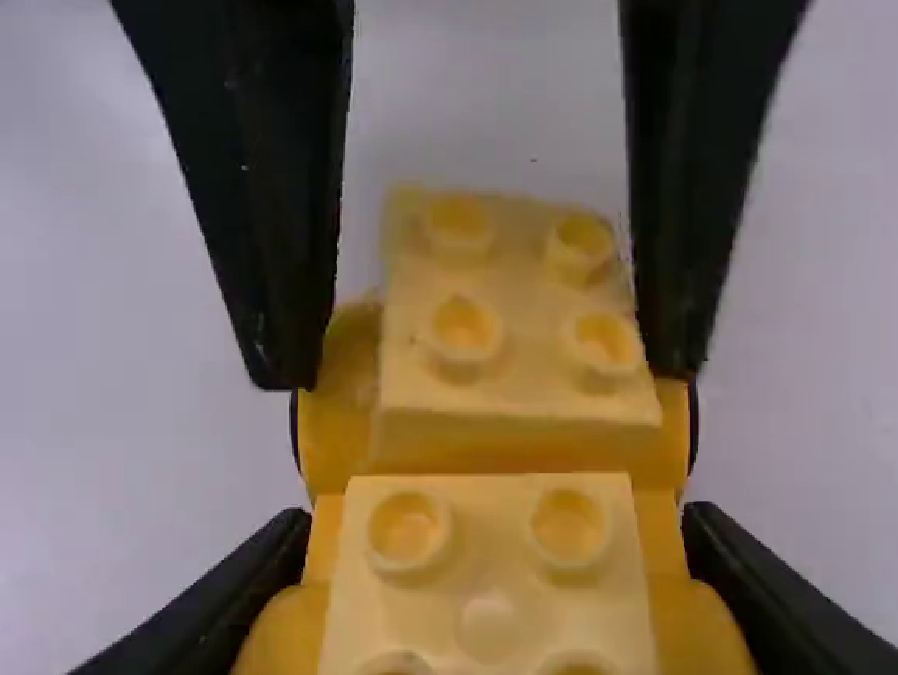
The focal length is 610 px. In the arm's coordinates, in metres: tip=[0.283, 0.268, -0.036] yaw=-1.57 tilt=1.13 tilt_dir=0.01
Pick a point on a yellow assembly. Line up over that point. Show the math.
Yellow assembly: at (488, 615)
Where the gripper would land: (503, 541)
Offset right in the picture ≈ -0.001 m
Offset up in the picture ≈ -0.018 m
Picture right, in the arm's axes = (cos(yaw), sin(yaw)) = (cos(-1.57), sin(-1.57)) = (0.001, -1.000)
Picture up, in the arm's axes = (-sin(yaw), cos(yaw)) = (1.000, 0.001)
Move = offset right * picture right + offset up * picture up = -0.001 * (0.001, -1.000) + (-0.018) * (1.000, 0.001) = (-0.018, 0.001) m
Goal = tip + move = (0.283, 0.268) + (-0.018, 0.001) = (0.265, 0.269) m
Length of the move = sqrt((-0.018)^2 + 0.001^2) = 0.018 m
Already lined up (within 0.02 m)? 0.018 < 0.02, so yes
